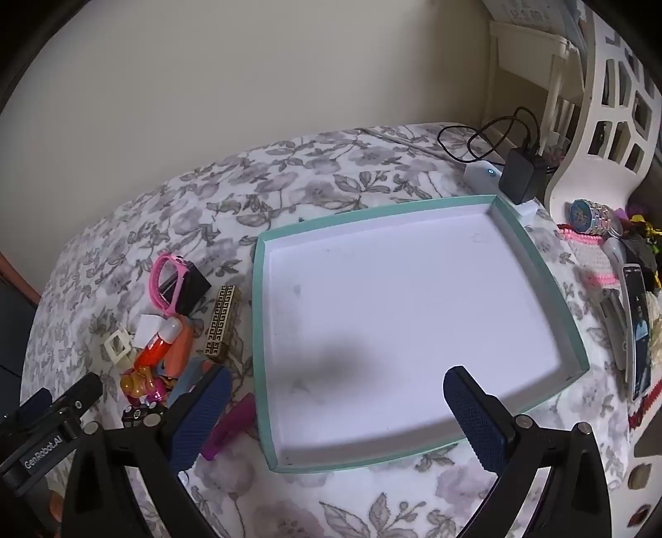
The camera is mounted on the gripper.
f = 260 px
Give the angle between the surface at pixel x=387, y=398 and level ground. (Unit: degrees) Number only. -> 0
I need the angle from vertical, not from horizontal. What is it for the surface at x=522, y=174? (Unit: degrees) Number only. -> 2
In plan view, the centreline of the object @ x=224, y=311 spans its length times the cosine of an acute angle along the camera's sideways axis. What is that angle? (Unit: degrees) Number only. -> 87
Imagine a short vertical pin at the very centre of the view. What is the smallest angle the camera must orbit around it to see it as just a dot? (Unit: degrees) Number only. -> 36
